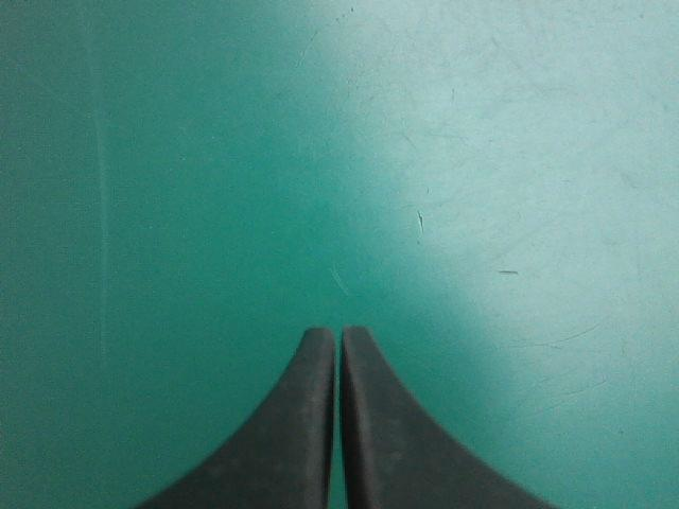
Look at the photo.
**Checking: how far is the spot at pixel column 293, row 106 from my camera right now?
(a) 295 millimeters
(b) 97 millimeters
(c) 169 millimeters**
a

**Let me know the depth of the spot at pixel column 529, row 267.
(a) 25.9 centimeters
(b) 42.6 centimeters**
a

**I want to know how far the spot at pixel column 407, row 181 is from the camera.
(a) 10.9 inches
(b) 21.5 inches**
a

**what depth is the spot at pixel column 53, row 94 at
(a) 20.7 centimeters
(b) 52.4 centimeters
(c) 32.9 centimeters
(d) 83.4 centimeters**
c

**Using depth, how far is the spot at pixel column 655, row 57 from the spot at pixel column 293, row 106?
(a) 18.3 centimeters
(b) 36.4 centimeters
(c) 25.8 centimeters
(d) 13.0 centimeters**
a

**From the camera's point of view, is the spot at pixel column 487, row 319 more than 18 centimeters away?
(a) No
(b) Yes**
b

